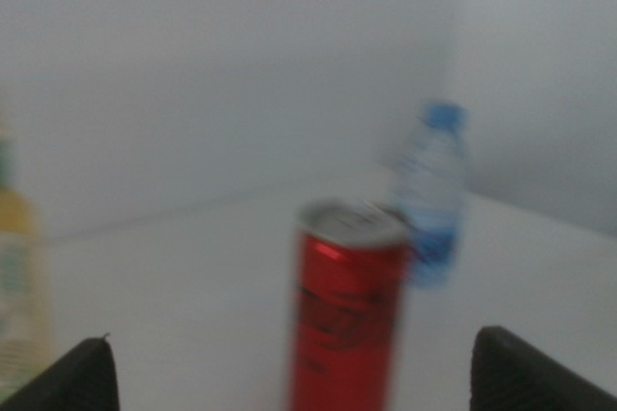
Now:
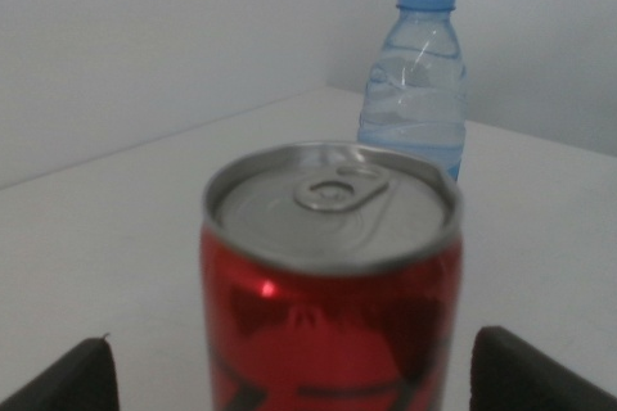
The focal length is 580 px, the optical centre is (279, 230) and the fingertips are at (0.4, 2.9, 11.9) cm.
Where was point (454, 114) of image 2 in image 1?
[456, 193]
